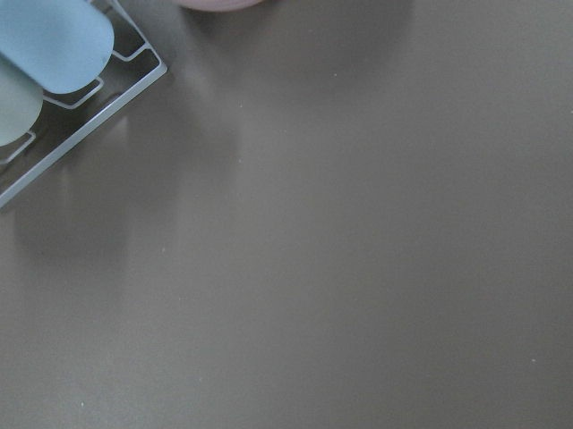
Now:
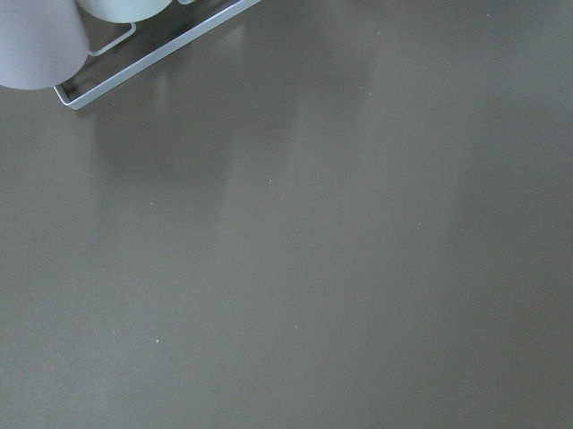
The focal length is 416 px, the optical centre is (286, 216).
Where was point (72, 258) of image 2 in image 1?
[7, 337]
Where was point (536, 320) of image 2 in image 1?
[418, 350]
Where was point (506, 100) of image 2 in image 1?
[362, 148]
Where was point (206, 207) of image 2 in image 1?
[112, 280]
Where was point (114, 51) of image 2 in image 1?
[23, 154]
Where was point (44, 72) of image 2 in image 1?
out of view
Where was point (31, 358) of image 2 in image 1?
out of view
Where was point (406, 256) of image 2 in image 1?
[290, 303]
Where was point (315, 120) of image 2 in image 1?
[196, 190]
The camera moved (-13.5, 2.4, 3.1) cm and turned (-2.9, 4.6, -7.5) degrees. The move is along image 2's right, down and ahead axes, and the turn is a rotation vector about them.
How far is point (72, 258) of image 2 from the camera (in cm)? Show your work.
In image 1: (7, 337)
Lens distortion: small
Without the rotation = (7, 337) rotated by (2.9, -4.6, 7.5) degrees = (-54, 280)
Parallax in x = -54 − 72 = -126 px
Pixels from centre = -54 − 286 = -340 px
Depth = (focal length × move right − pixels from centre × move ahead) / parallax = (416 × (-13.5) − (-340) × 3.1) / (-126) = (-5616 − (-1054)) / (-126) = -4562 / (-126) = 36.2 cm
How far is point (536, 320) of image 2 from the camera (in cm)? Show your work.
In image 1: (418, 350)
Lens distortion: small
Without the rotation = (418, 350) rotated by (2.9, -4.6, 7.5) degrees = (364, 338)
Parallax in x = 364 − 536 = -172 px
Pixels from centre = 364 − 286 = 78 px
Depth = (focal length × move right − pixels from centre × move ahead) / parallax = (416 × (-13.5) − 78 × 3.1) / (-172) = (-5616 − 241.8) / (-172) = -5857.8 / (-172) = 34.1 cm
